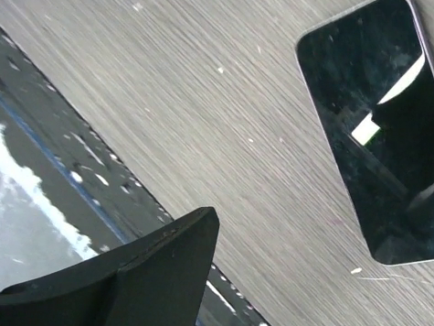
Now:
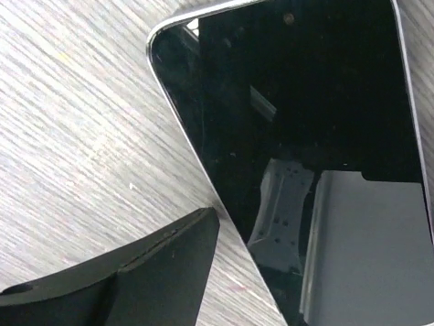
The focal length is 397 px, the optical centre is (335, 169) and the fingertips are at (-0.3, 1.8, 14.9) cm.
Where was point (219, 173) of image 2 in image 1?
[327, 120]
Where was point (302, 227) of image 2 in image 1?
[382, 155]
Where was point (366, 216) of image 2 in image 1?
[416, 148]
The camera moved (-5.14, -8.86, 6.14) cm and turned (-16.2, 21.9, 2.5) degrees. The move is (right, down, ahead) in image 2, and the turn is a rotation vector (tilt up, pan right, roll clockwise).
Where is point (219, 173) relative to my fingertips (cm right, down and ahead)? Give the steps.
In image 1: (327, 120)
Lens distortion: small
Corrected for the turn = (327, 120) rotated by (16.2, -21.9, -2.5) degrees = (152, -9)
Parallax in y = -9 − 173 = -182 px
Pixels from centre = -9 − 169 = -178 px
Depth = (focal length × move down − pixels from centre × move ahead) ÷ parallax = (397 × (-8.86) − (-178) × 6.14) ÷ (-182) = (-3517.42 − (-1092.92)) ÷ (-182) = -2424.5 ÷ (-182) = 13.3 cm
Right of the camera = (x − centre x) × depth ÷ focal length = (219 − 335) × 13.3 ÷ 397 = -3.9 cm
Down from the camera = (y − centre y) × depth ÷ focal length = (173 − 169) × 13.3 ÷ 397 = 0.1 cm
From the fingertips = (right, down, depth) − fingertips = (-3.9, 0.1, 13.3) − (-0.3, 1.8, 14.9) = (-3.6, -1.7, -1.6) cm
If I closed now, would that point be between the fingertips? no
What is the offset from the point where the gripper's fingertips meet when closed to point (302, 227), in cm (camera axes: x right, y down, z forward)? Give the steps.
In image 1: (382, 155)
Lens distortion: small
Corrected for the turn = (382, 155) rotated by (16.2, -21.9, -2.5) degrees = (221, 36)
Parallax in y = 36 − 227 = -191 px
Pixels from centre = 36 − 169 = -133 px
Depth = (focal length × move down − pixels from centre × move ahead) ÷ parallax = (397 × (-8.86) − (-133) × 6.14) ÷ (-191) = (-3517.42 − (-816.62)) ÷ (-191) = -2700.8 ÷ (-191) = 14.1 cm
Right of the camera = (x − centre x) × depth ÷ focal length = (302 − 335) × 14.1 ÷ 397 = -1.2 cm
Down from the camera = (y − centre y) × depth ÷ focal length = (227 − 169) × 14.1 ÷ 397 = 2.1 cm
From the fingertips = (right, down, depth) − fingertips = (-1.2, 2.1, 14.1) − (-0.3, 1.8, 14.9) = (-0.9, 0.3, -0.8) cm
If I closed now, would that point be between the fingertips? yes
